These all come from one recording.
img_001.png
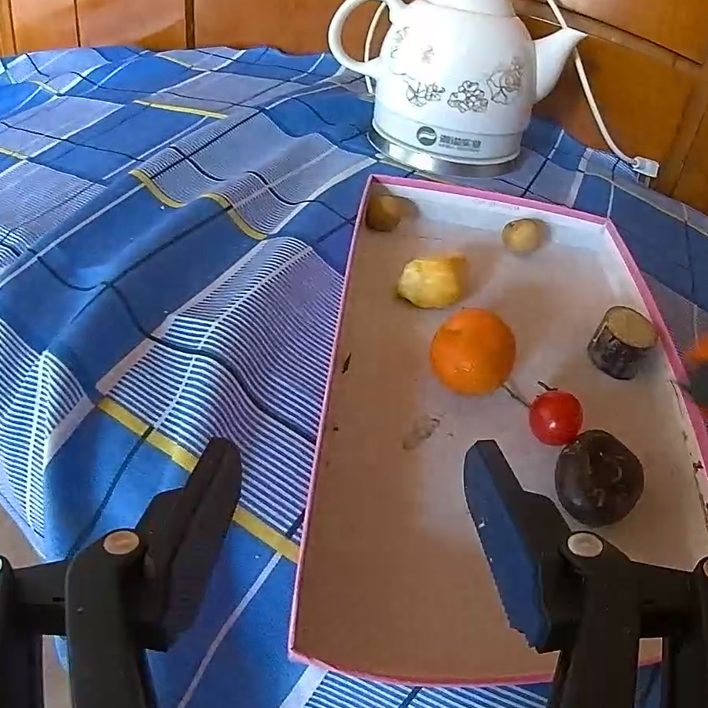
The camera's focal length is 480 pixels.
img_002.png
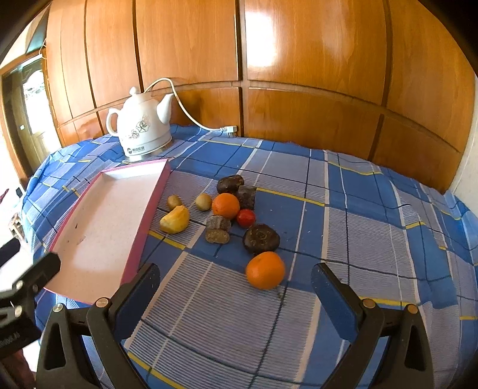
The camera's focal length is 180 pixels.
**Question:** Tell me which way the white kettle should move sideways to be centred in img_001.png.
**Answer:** Left

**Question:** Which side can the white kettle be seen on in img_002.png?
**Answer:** Left

